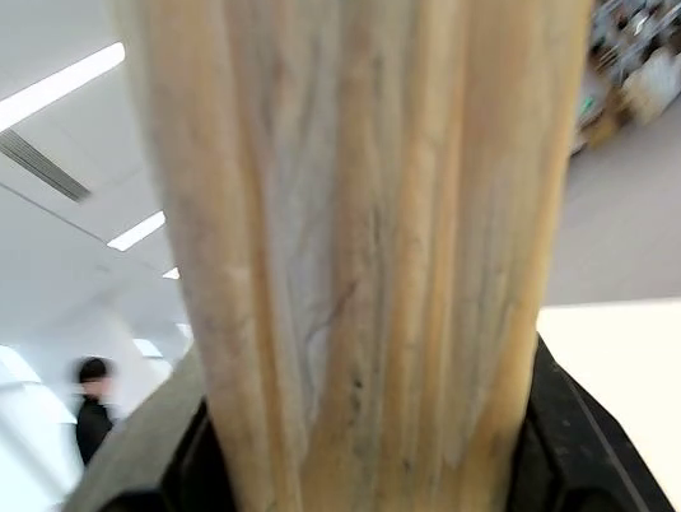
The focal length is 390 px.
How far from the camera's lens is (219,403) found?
55 mm

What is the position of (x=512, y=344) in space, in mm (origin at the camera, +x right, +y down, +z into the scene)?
(24, 12, 52)

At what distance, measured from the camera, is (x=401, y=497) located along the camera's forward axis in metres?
0.058

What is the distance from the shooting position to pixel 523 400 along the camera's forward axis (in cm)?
5.4

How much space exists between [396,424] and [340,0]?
5.2 cm

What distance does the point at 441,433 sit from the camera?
5.5cm

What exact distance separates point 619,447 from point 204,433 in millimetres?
59

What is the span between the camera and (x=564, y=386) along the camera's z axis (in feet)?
0.195

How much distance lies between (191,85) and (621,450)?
2.77 inches

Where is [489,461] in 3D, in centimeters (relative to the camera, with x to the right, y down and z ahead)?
(2.3, 3.1, 5.5)

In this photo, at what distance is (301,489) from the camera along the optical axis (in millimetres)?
58

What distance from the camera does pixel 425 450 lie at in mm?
56

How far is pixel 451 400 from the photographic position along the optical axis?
0.053 m

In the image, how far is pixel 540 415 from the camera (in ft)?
0.176

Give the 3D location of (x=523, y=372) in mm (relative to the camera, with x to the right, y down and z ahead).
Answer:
(26, 17, 53)
